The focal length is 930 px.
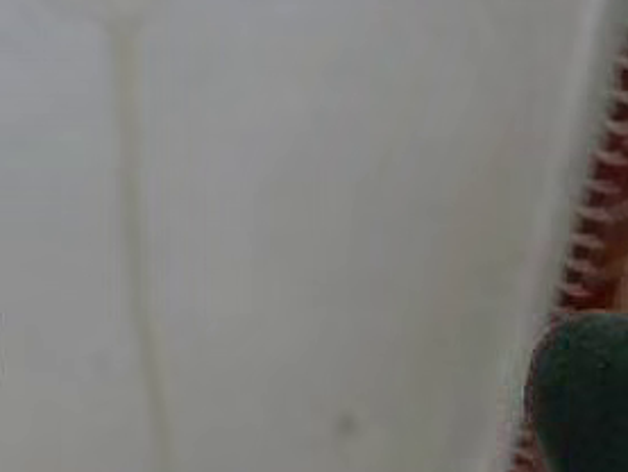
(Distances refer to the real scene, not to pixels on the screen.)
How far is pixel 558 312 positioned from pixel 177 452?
275mm

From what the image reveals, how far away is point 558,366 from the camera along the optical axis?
107 millimetres

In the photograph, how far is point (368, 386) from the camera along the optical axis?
573 mm

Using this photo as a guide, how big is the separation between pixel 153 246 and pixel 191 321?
2.16 inches

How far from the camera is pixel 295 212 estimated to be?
461 mm

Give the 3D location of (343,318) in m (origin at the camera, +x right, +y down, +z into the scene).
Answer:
(0.016, 0.048, 0.524)

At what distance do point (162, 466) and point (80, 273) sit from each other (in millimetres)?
146

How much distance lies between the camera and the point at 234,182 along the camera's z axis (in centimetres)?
42.8

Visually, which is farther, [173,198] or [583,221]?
[583,221]

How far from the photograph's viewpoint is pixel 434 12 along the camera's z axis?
450 millimetres

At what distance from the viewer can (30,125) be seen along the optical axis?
0.352 meters

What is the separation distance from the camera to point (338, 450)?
59.1cm

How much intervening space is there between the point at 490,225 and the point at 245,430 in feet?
0.618

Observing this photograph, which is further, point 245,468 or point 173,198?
point 245,468

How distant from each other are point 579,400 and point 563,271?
52.0cm

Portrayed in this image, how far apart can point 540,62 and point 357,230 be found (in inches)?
5.28

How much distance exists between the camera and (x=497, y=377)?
0.662 meters

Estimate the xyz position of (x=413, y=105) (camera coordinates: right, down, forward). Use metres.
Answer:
(0.049, -0.064, 0.473)

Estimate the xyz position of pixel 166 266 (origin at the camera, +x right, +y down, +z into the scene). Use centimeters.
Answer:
(-6.9, 1.5, 42.8)

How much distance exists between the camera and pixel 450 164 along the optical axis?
51.1cm
